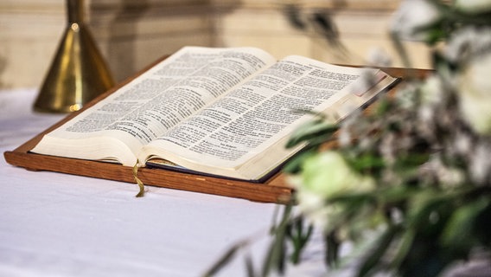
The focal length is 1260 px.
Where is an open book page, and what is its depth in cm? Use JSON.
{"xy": [255, 119], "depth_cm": 131.5}
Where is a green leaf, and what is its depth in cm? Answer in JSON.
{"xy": [463, 225], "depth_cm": 85.1}
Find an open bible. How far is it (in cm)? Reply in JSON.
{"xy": [213, 112], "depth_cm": 133.2}
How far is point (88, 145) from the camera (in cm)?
134.5
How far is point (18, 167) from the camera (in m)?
1.42
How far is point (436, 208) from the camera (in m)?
0.87
